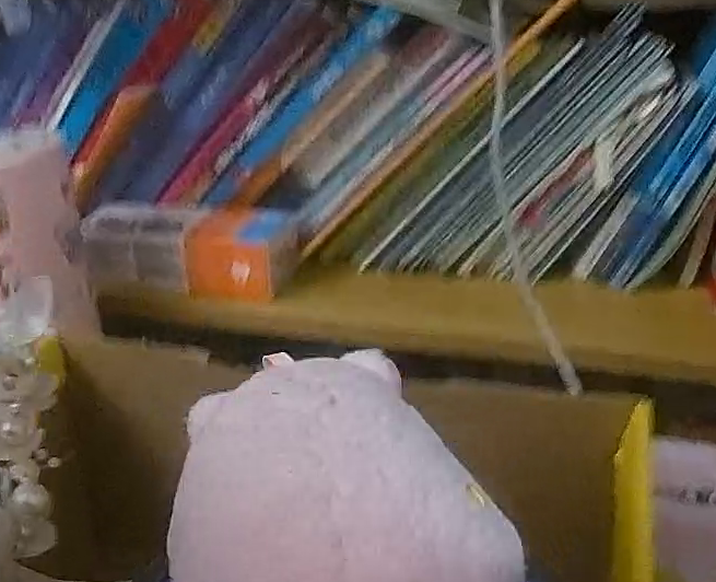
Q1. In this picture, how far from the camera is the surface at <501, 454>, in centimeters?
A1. 28.8 cm

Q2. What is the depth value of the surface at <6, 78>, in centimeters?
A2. 55.7 cm

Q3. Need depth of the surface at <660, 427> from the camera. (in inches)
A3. 18.5 in

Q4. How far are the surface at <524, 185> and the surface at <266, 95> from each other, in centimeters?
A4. 17.0 cm

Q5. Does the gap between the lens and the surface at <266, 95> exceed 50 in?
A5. no

